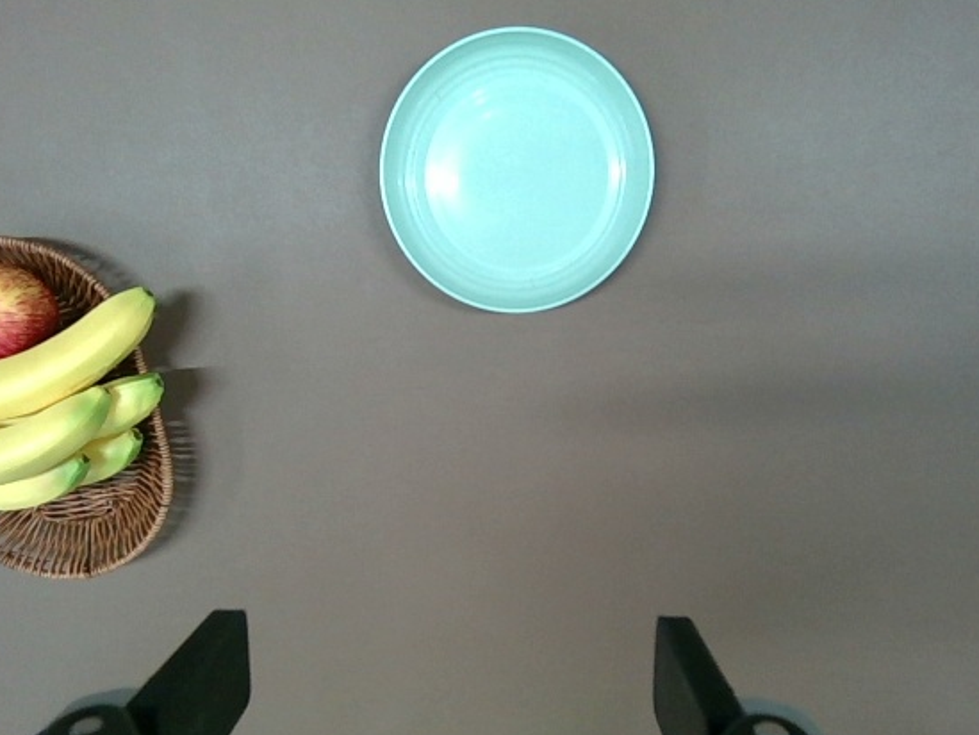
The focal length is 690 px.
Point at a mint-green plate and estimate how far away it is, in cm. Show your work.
Position in the image: (516, 168)
Endpoints: (517, 27), (517, 313)
Span in the image = 313 - 27 = 286 px
Actual span: about 20.0 cm
Depth = focal length * actual span / span in the image = 690 * 20.0 / 286 = 48.3 cm
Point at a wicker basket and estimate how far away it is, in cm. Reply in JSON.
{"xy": [91, 527], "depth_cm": 58.0}
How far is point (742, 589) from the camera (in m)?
0.606
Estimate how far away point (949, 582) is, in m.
0.604
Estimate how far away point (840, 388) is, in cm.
56.2
